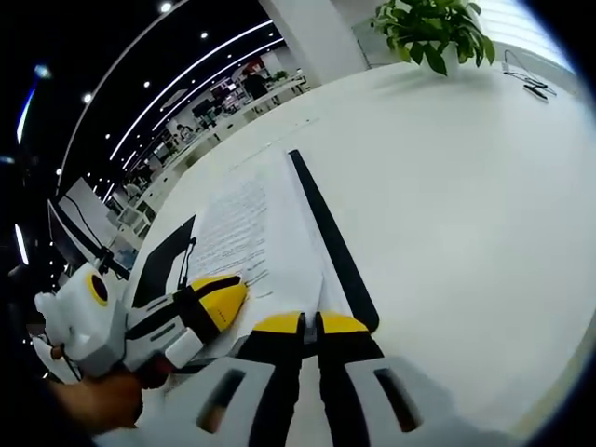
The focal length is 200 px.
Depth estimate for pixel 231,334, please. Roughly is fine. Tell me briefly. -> Relative to the camera, pixel 231,334 sits at a depth of 14 centimetres.
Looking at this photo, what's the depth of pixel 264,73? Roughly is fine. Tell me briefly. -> Measured from the camera, pixel 264,73 is 469 centimetres away.
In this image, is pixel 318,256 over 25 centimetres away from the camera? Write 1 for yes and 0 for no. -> 0
